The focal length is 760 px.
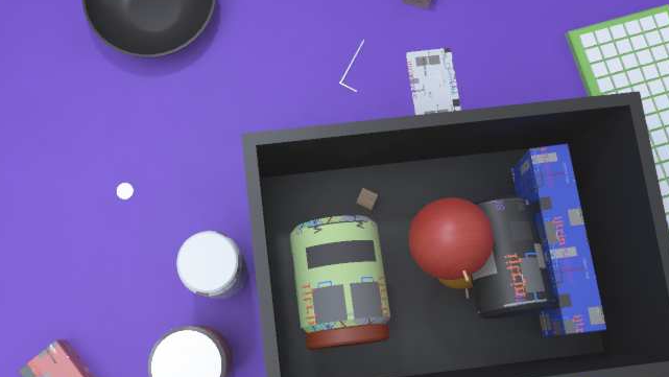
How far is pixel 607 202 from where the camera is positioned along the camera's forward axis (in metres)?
0.801

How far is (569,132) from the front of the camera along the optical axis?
0.823m

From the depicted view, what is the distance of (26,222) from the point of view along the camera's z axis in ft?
2.752

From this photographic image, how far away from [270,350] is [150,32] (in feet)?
1.377

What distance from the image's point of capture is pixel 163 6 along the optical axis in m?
0.888

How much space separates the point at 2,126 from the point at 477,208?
0.540 meters

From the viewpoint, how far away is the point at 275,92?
88.3 cm

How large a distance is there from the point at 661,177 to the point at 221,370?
1.760 feet

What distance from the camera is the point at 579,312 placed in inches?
28.79

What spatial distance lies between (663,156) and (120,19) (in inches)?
25.50

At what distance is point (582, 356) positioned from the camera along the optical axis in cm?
82.5

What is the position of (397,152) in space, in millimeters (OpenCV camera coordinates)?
(67, -38, 818)

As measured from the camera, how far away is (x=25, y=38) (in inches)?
34.42

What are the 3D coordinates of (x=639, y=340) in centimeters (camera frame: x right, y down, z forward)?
(30.1, 15.1, 76.9)

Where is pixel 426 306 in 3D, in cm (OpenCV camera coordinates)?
(10.1, 13.0, 85.1)

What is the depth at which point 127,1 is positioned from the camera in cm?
88.6
